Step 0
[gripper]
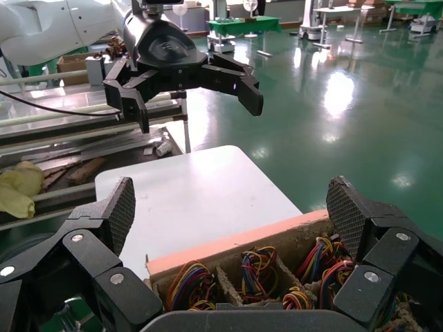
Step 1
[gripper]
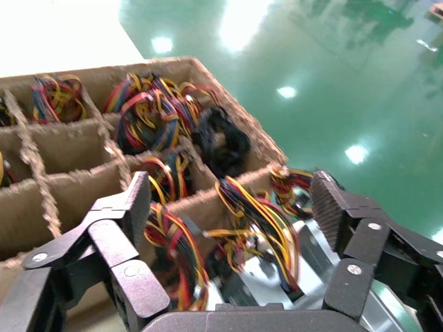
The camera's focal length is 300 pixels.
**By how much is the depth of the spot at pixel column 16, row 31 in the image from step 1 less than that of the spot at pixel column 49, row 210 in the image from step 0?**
55.0 centimetres

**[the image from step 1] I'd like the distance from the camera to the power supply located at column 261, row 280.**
around 31.6 centimetres

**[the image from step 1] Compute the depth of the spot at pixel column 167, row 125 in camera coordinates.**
around 36.8 centimetres

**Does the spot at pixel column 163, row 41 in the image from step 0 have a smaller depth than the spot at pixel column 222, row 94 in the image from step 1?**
yes

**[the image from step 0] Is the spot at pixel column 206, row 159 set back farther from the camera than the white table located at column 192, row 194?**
yes

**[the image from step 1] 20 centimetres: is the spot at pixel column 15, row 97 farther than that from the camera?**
yes

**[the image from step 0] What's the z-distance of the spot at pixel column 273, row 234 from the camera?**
around 47.0 centimetres

